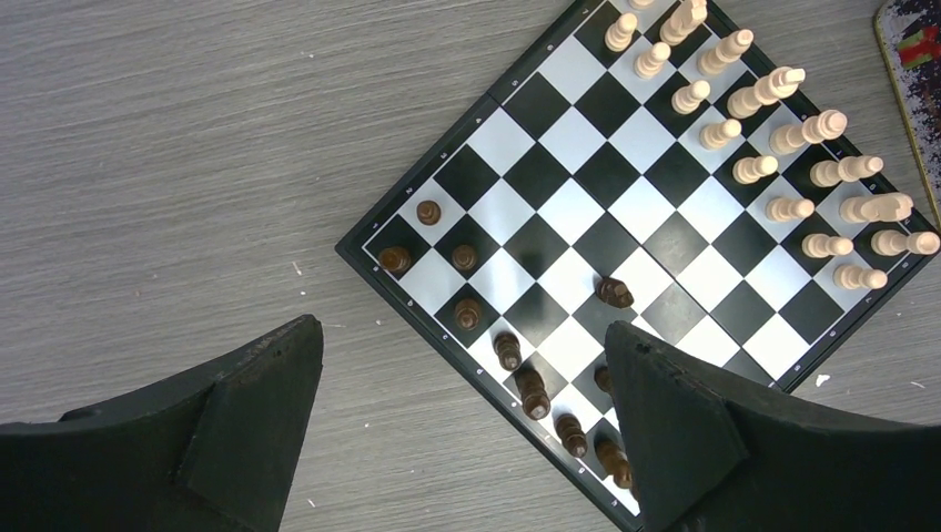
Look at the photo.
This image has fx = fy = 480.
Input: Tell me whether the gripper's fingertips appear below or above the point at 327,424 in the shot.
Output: above
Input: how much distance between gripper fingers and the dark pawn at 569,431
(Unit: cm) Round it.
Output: 18
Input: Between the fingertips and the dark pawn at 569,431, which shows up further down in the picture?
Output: the dark pawn at 569,431
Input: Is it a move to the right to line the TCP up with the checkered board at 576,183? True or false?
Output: true
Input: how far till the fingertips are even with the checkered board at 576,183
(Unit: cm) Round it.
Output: 16
